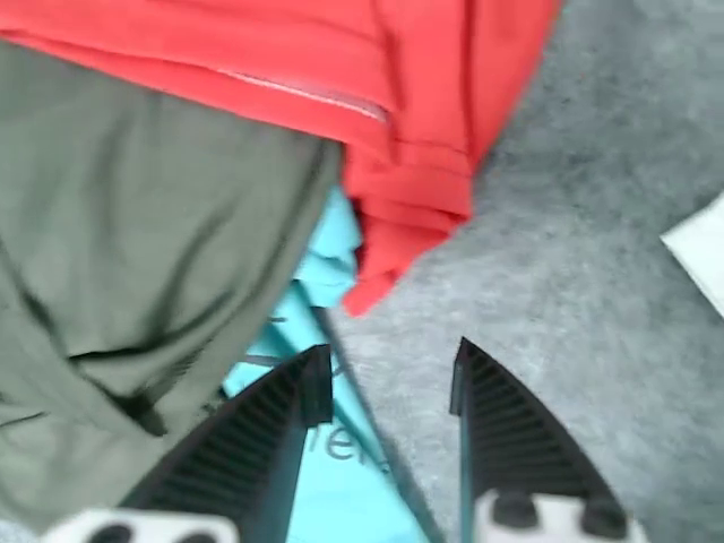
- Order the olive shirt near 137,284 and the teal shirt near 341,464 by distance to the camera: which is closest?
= olive shirt
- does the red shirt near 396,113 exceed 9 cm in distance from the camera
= yep
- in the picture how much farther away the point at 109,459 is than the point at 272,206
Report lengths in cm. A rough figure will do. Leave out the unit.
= 4
